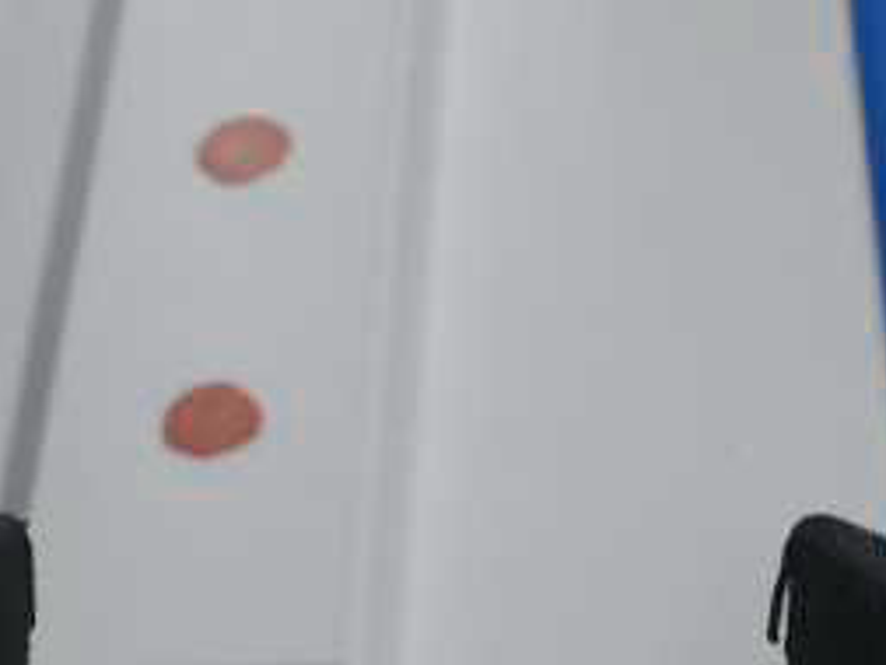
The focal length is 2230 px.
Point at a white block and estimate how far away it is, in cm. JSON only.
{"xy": [211, 589], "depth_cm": 35.7}
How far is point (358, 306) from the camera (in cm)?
38.7
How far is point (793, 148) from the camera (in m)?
0.42
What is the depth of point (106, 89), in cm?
43.1
